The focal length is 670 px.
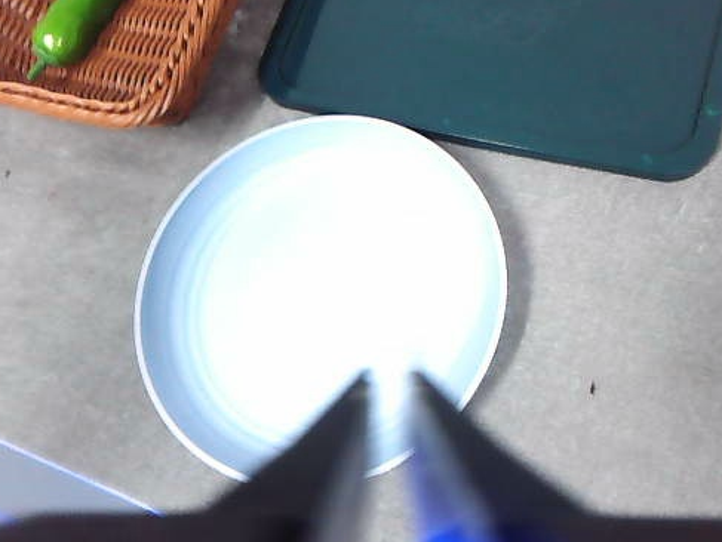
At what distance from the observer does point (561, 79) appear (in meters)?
0.365

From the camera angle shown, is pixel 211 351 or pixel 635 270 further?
pixel 211 351

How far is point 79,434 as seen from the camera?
1.256 ft

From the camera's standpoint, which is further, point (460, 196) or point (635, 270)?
point (460, 196)

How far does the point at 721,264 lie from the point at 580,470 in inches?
4.76

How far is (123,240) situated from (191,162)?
6.3 cm

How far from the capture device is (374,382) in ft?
1.137

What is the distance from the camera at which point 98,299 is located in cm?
40.7

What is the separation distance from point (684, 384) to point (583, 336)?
0.162 feet

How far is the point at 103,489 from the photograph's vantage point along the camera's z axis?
37.0 cm

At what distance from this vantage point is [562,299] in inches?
13.15

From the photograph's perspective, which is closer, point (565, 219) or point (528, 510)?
point (528, 510)

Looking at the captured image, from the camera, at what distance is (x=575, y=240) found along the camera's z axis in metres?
0.341

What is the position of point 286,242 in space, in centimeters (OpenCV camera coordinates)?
(-4.2, -1.7, 38.5)

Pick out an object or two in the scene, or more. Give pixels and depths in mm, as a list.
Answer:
- blue plate (322, 288): 370 mm

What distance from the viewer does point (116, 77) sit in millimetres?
438

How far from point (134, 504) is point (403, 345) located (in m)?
0.165

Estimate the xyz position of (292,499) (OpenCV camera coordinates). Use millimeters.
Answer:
(-8, 28, 83)
